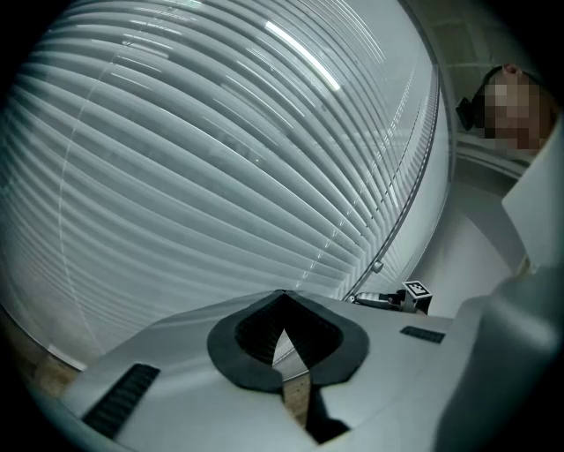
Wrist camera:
How do the point at 366,205 and the point at 270,267 compare, which is closer to the camera?
the point at 270,267
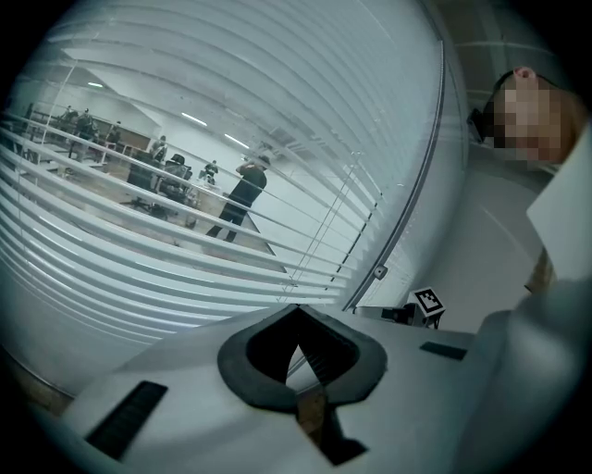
How do the point at 310,309 and the point at 329,323 compare, which is closer to the camera?
the point at 329,323
